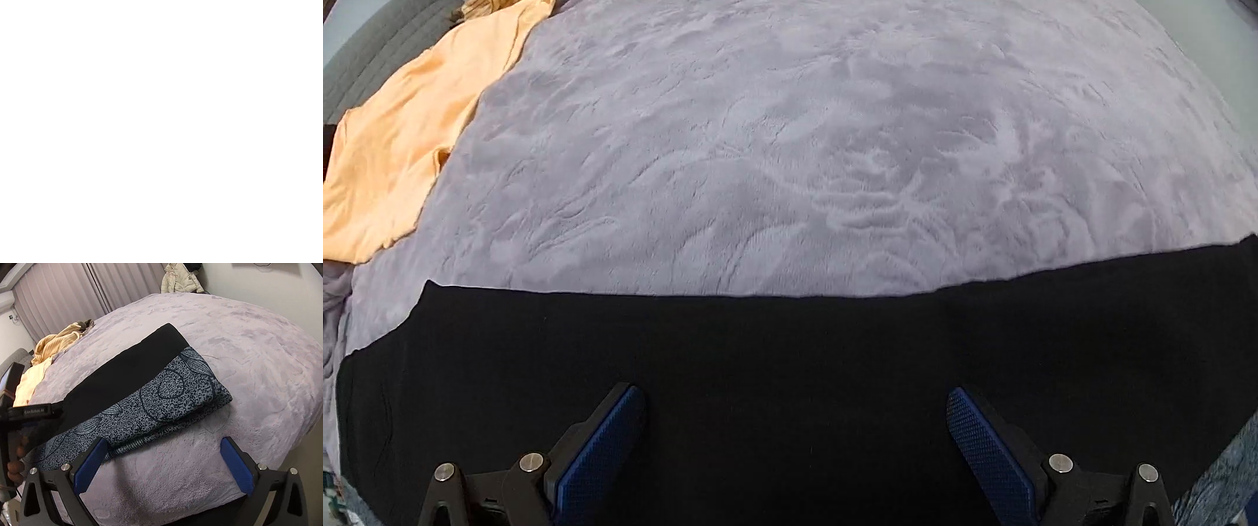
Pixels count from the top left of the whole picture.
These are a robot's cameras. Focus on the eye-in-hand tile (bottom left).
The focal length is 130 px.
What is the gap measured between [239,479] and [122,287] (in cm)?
209.0

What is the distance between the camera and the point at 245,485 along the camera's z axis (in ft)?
0.175

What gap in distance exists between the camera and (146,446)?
0.113 meters

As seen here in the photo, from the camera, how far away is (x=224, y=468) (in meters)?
0.084

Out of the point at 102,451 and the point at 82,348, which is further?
the point at 82,348

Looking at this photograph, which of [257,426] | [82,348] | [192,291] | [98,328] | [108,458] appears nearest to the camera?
[257,426]

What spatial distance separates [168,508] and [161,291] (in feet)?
7.226

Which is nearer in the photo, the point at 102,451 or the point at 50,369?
the point at 102,451

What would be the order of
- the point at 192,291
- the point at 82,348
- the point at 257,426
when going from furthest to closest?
the point at 192,291 > the point at 82,348 > the point at 257,426

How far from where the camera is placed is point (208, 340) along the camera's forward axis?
0.184 metres

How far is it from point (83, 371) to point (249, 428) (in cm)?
33.3

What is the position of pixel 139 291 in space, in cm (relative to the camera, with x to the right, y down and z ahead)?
(-30.6, -145.9, 146.3)

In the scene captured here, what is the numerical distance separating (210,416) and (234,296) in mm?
1600

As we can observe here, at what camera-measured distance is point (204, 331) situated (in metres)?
0.205

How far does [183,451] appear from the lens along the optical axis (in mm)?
102

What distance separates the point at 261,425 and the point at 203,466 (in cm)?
6.1

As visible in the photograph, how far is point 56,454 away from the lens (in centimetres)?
11.8

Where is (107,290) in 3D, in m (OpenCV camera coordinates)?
(-0.744, -1.424, 1.317)

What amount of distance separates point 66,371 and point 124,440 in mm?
391

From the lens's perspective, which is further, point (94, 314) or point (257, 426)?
point (94, 314)

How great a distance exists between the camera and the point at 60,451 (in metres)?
0.119

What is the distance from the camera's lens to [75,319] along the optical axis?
55.60 inches

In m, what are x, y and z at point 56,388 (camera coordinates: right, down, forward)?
(-0.307, -0.019, 0.304)
